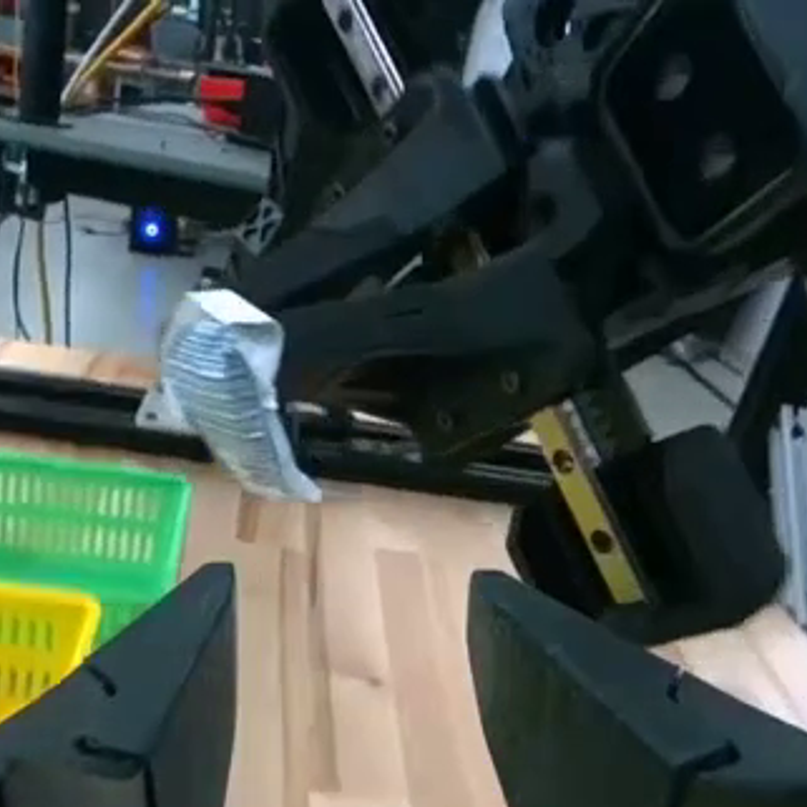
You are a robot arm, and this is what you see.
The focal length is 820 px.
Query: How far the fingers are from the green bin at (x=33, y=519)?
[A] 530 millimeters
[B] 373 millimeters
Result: [B] 373 millimeters
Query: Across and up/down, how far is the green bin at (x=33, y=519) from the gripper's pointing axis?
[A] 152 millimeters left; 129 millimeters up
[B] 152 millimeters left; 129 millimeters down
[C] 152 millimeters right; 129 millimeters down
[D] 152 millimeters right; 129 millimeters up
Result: [B] 152 millimeters left; 129 millimeters down
